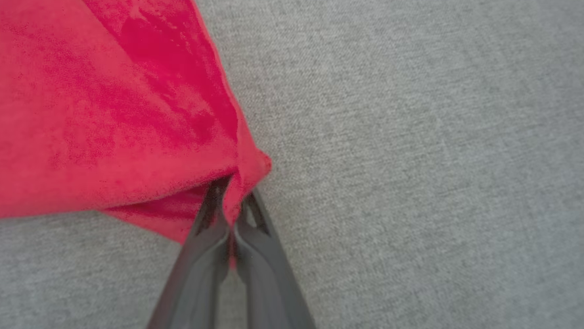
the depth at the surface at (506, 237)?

about 112 mm

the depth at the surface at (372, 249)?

about 104 mm

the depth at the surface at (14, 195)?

about 89 mm

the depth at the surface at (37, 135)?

about 95 mm

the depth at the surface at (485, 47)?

about 140 mm

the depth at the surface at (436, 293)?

about 103 mm

